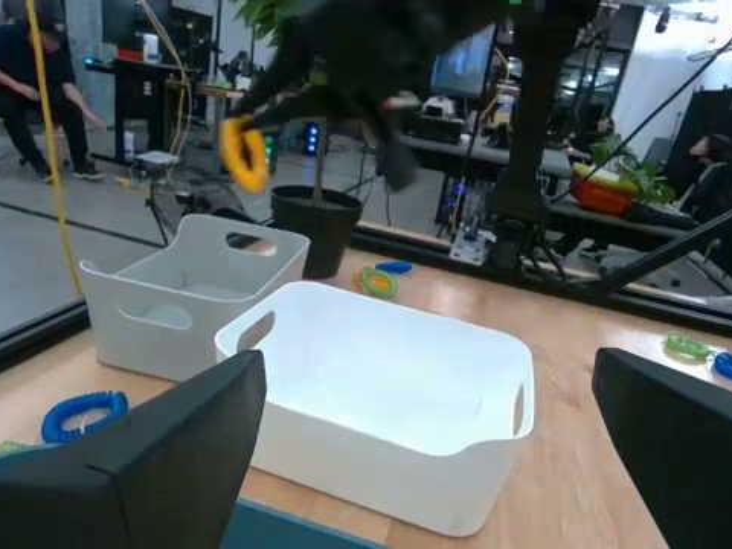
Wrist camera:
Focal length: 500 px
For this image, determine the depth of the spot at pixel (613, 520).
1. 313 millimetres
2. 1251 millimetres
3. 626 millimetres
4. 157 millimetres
1
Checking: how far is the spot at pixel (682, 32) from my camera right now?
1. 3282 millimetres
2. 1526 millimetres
1
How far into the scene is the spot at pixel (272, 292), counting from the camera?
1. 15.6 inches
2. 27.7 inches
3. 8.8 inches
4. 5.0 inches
1
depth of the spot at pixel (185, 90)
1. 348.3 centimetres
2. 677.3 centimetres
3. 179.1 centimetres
1
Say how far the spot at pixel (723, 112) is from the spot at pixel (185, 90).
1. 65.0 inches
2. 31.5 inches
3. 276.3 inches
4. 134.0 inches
4
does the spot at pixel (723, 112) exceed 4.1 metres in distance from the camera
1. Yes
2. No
2
